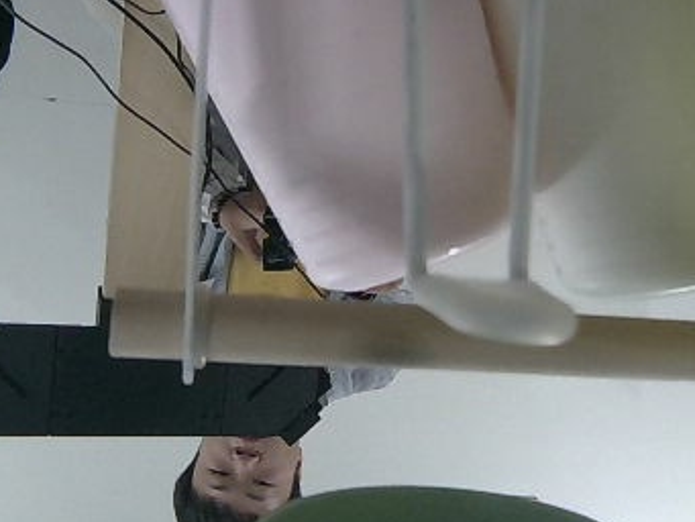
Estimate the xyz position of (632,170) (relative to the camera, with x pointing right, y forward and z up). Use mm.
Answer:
(63, 208, 20)

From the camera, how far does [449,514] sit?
0.183 m

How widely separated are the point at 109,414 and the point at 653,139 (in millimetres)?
933

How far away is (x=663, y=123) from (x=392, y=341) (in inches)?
3.07

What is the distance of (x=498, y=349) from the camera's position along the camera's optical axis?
0.593 ft

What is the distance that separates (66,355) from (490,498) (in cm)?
92.1

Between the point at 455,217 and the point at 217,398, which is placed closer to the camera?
the point at 455,217

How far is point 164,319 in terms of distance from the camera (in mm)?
171

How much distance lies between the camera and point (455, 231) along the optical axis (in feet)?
0.682

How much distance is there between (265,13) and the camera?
192mm

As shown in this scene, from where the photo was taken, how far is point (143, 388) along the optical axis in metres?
1.066

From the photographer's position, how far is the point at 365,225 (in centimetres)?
20.1

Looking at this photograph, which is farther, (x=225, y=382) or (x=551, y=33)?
(x=225, y=382)

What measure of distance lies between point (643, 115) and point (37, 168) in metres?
2.288

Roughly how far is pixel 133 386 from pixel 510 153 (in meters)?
0.904

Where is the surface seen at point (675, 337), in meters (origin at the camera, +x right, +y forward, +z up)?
(0.065, 0.189, -0.015)

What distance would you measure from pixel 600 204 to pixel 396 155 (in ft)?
0.174

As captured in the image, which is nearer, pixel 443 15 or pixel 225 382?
pixel 443 15

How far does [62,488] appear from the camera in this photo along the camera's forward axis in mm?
2361

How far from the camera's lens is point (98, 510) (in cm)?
238.7

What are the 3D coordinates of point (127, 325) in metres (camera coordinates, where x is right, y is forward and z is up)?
(-0.039, 0.170, -0.011)
